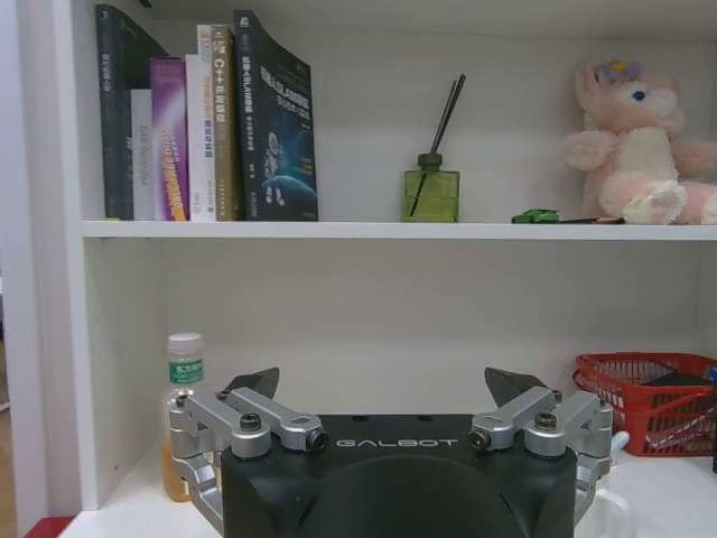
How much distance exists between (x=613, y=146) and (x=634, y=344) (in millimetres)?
377

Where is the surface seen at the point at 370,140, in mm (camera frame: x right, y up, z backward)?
(17, 227, -740)

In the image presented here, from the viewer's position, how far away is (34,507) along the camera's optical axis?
0.755 metres

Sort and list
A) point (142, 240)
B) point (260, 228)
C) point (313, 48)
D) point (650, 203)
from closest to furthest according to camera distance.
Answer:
point (260, 228)
point (650, 203)
point (142, 240)
point (313, 48)

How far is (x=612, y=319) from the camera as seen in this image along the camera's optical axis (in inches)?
31.74

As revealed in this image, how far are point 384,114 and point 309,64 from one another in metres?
0.147

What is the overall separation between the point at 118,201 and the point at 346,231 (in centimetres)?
29.4

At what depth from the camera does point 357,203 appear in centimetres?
74.8

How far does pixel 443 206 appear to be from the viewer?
28.59 inches

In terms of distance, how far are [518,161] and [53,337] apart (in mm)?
852

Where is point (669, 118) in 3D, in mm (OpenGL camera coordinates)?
(474, 242, -670)

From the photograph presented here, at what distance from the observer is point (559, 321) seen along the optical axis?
799 mm

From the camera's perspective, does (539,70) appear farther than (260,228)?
Yes

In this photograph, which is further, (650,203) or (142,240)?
(142,240)

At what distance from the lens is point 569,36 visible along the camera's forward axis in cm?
73.8

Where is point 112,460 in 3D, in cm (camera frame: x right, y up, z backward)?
(-31.8, -23.6, -56.2)

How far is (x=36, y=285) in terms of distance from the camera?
0.730 m

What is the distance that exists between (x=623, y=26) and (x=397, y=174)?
0.431 m

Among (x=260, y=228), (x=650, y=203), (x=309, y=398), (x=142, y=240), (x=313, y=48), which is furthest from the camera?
(x=309, y=398)

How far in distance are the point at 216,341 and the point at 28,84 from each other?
0.510 m

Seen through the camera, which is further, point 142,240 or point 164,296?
point 164,296

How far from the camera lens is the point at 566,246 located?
785 millimetres

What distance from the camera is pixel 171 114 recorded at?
0.551 meters
